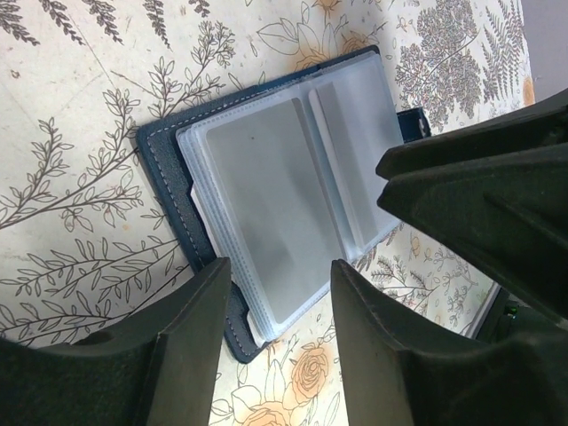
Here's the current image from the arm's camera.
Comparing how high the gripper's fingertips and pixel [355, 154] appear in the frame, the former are lower.
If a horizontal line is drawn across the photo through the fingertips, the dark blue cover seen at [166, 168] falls above it.
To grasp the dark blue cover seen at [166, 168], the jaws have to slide left.
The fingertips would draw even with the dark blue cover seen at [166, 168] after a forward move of 1.8 cm.
